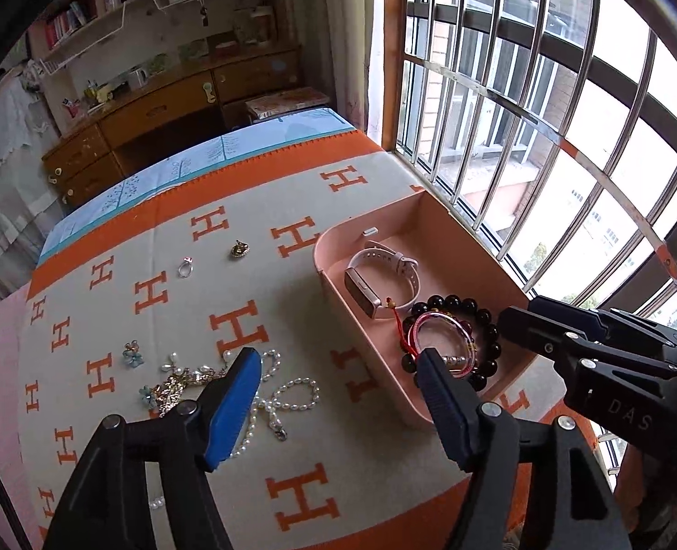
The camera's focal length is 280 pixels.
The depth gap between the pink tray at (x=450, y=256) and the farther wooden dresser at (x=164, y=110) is 526 mm.
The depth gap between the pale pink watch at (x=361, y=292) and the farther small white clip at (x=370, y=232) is 34 mm.
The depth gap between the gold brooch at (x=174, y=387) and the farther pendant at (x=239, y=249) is 81 mm.
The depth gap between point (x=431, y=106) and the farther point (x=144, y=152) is 204 mm.
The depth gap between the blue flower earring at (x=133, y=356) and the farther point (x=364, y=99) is 429 mm.
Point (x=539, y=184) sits 470 mm from the camera.
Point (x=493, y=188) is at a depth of 607 mm.
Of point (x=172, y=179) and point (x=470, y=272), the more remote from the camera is point (x=172, y=179).
